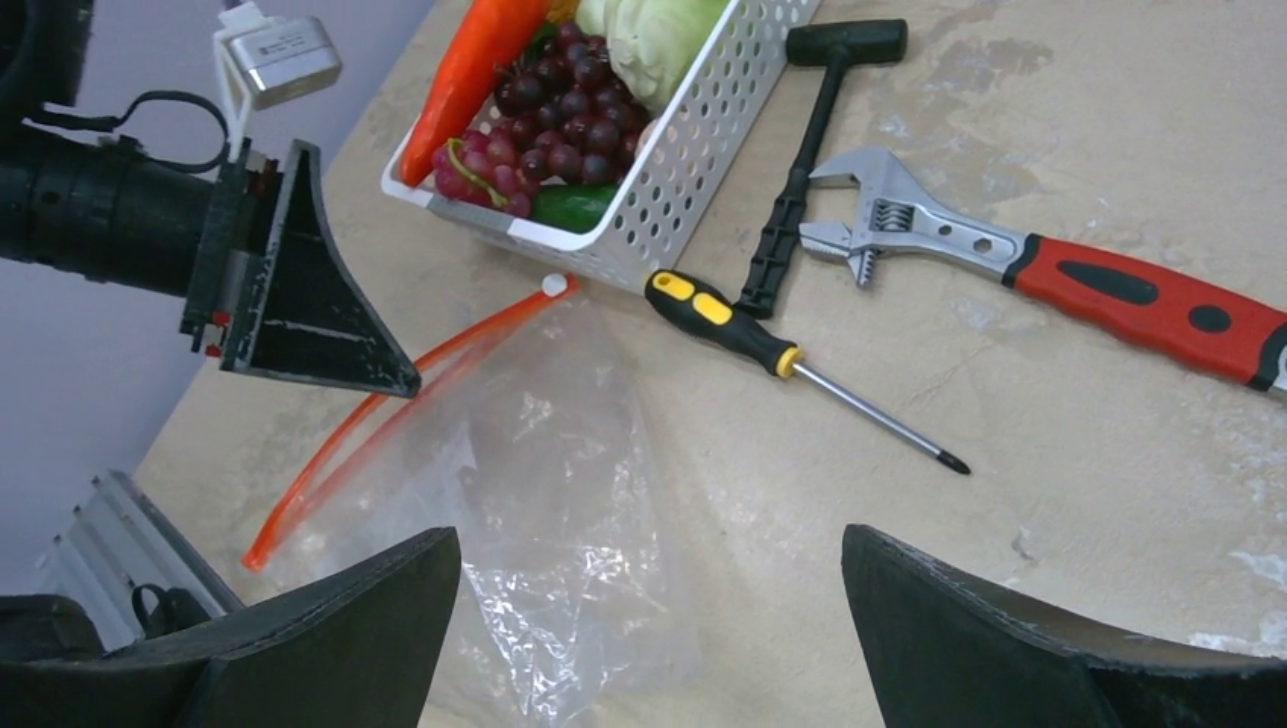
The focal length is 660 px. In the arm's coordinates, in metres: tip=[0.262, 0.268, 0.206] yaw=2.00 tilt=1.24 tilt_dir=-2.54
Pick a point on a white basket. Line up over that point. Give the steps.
White basket: pixel (636, 241)
Going straight down, the gripper lands at: (834, 620)
Offset right in the image ≈ -0.073 m
Offset up in the image ≈ 0.201 m
Image right, in the arm's axes = (cos(yaw), sin(yaw)) = (cos(2.00), sin(2.00)) = (-0.416, 0.909)
Image up, in the arm's axes = (-sin(yaw), cos(yaw)) = (-0.909, -0.416)
Move = offset right · image right + offset up · image up = -0.073 · (-0.416, 0.909) + 0.201 · (-0.909, -0.416) = (-0.152, -0.150) m
Target = tip + move = (0.262, 0.268) + (-0.152, -0.150) = (0.110, 0.118) m
Length of the move = √((-0.152)² + (-0.150)²) = 0.214 m
Lined up before moving (within 0.02 m)? 0.214 ≥ 0.02, so no
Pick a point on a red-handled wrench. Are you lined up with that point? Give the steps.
Red-handled wrench: pixel (1155, 307)
Going straight down, the gripper lands at: (834, 620)
Offset right in the image ≈ 0.157 m
Offset up in the image ≈ 0.116 m
Image right, in the arm's axes = (cos(yaw), sin(yaw)) = (cos(2.00), sin(2.00)) = (-0.416, 0.909)
Image up, in the arm's axes = (-sin(yaw), cos(yaw)) = (-0.909, -0.416)
Move = offset right · image right + offset up · image up = 0.157 · (-0.416, 0.909) + 0.116 · (-0.909, -0.416) = (-0.171, 0.094) m
Target = tip + move = (0.262, 0.268) + (-0.171, 0.094) = (0.091, 0.362) m
Length of the move = √((-0.171)² + 0.094²) = 0.195 m
Lined up (within 0.02 m)? 0.195 ≥ 0.02, so no
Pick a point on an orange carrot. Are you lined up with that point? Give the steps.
Orange carrot: pixel (443, 112)
Going straight down, the gripper lands at: (834, 620)
Offset right in the image ≈ -0.188 m
Offset up in the image ≈ 0.312 m
Image right, in the arm's axes = (cos(yaw), sin(yaw)) = (cos(2.00), sin(2.00)) = (-0.416, 0.909)
Image up, in the arm's axes = (-sin(yaw), cos(yaw)) = (-0.909, -0.416)
Move = offset right · image right + offset up · image up = -0.188 · (-0.416, 0.909) + 0.312 · (-0.909, -0.416) = (-0.205, -0.301) m
Target = tip + move = (0.262, 0.268) + (-0.205, -0.301) = (0.057, -0.033) m
Length of the move = √((-0.205)² + (-0.301)²) = 0.364 m
Lined up (within 0.02 m)? 0.364 ≥ 0.02, so no
